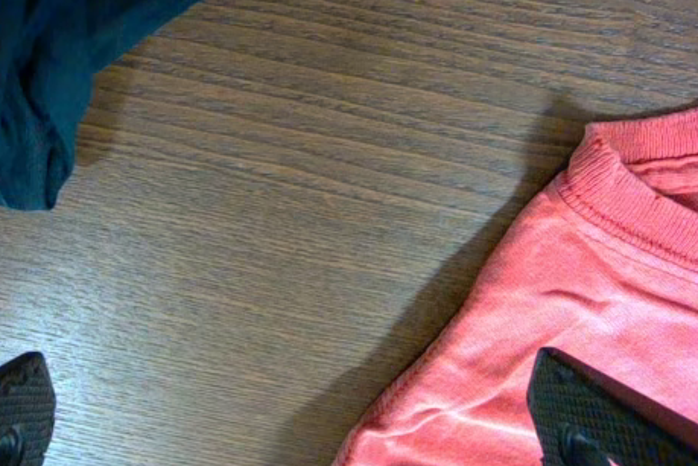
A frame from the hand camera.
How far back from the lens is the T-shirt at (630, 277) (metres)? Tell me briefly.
About 0.148 m from the camera.
